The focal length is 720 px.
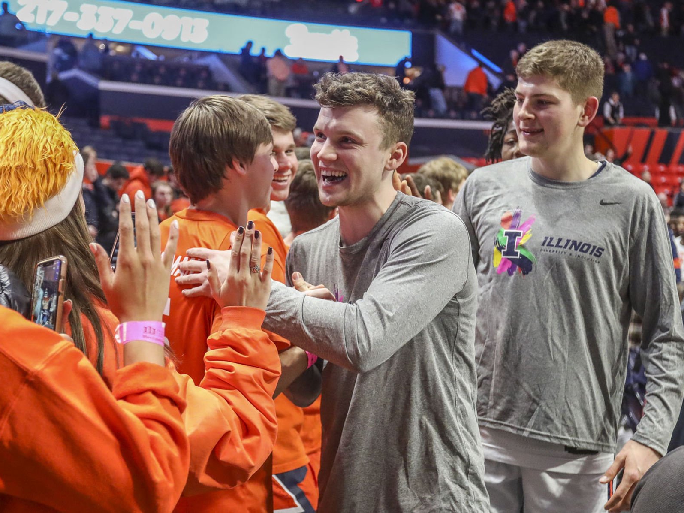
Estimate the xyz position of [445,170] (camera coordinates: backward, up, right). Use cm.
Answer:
(-488, 58, 70)

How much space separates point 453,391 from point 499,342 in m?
0.66

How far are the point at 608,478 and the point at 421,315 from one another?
961 mm

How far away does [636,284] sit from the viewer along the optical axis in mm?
2484

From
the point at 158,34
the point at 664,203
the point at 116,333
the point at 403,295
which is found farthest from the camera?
the point at 158,34

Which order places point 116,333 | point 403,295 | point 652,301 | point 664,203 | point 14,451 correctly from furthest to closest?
point 664,203, point 652,301, point 403,295, point 116,333, point 14,451

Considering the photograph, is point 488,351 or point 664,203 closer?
point 488,351

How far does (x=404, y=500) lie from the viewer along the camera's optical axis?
190 centimetres

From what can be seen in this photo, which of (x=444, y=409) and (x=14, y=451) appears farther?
(x=444, y=409)

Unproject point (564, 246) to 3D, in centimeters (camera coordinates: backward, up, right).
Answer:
(-251, 3, 78)

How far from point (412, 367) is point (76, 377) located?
102 cm

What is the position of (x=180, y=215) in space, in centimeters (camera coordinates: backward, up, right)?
(-214, 12, -48)

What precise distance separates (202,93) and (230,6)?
544 cm

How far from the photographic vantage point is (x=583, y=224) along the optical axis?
8.26ft

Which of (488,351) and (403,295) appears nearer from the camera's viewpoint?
(403,295)

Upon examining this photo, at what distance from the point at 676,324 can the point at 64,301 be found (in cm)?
196

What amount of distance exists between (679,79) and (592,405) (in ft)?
71.0

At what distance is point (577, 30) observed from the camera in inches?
891

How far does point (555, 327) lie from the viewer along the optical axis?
98.2 inches

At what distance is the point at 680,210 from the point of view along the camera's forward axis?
10.3 meters

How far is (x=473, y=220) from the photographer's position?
9.11ft

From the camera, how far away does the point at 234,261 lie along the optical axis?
153cm

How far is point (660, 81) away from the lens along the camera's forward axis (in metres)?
20.7
